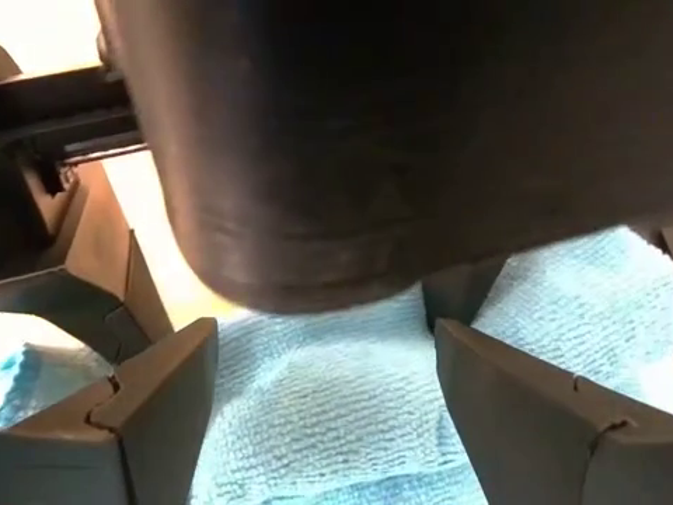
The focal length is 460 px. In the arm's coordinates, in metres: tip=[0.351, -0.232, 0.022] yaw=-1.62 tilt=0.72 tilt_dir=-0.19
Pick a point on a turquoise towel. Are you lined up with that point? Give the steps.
Turquoise towel: pixel (316, 393)
Going straight down, the gripper lands at: (327, 336)
Offset right in the image ≈ -0.003 m
Offset up in the image ≈ -0.013 m
Image right, in the arm's axes = (cos(yaw), sin(yaw)) = (cos(-1.62), sin(-1.62)) = (-0.049, -0.999)
Image up, in the arm's axes = (-sin(yaw), cos(yaw)) = (0.999, -0.049)
Move = offset right * image right + offset up * image up = -0.003 * (-0.049, -0.999) + (-0.013) * (0.999, -0.049) = (-0.013, 0.004) m
Goal = tip + move = (0.351, -0.232) + (-0.013, 0.004) = (0.338, -0.228) m
Length of the move = sqrt((-0.013)^2 + 0.004^2) = 0.014 m
Lined up (within 0.02 m)? 0.014 < 0.02, so yes
